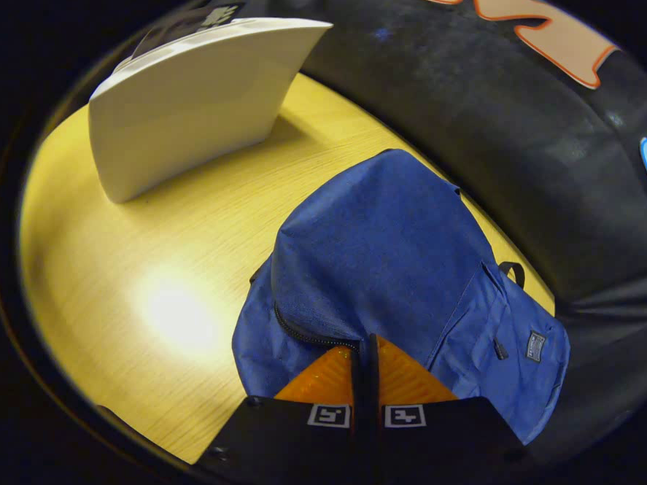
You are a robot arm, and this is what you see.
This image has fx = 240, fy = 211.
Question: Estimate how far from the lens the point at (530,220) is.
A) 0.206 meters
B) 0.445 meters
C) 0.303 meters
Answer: C)

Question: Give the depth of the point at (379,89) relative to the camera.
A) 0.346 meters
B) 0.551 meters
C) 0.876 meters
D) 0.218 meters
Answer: A)

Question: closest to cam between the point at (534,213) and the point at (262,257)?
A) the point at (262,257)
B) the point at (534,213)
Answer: A)

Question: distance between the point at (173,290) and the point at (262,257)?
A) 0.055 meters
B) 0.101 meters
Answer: B)

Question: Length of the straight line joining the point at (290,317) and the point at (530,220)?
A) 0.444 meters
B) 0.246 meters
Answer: A)

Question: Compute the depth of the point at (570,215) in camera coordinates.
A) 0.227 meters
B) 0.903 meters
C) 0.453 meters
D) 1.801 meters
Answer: A)

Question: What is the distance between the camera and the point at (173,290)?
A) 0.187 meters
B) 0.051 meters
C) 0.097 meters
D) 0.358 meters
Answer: A)

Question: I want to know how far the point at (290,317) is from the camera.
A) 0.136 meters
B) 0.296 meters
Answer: A)

